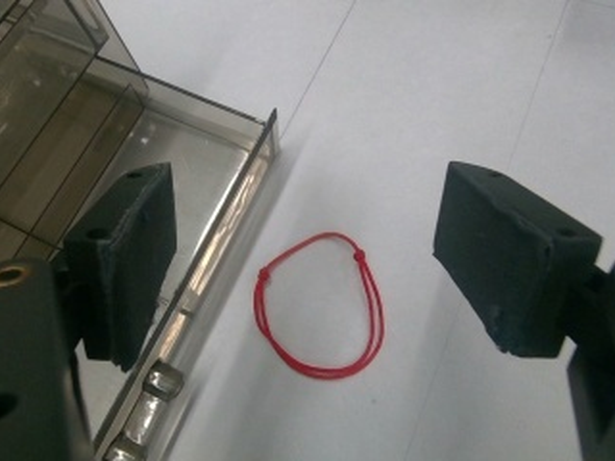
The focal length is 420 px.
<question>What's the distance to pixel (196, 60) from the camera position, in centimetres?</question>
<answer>19.5 centimetres</answer>
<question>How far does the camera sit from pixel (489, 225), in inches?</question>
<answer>3.1 inches</answer>
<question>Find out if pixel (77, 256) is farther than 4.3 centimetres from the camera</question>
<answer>yep</answer>
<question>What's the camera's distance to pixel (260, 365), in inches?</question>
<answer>6.0 inches</answer>
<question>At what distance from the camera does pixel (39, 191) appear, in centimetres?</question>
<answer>15.0 centimetres</answer>
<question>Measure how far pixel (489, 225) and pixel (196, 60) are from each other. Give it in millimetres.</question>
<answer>165 millimetres</answer>
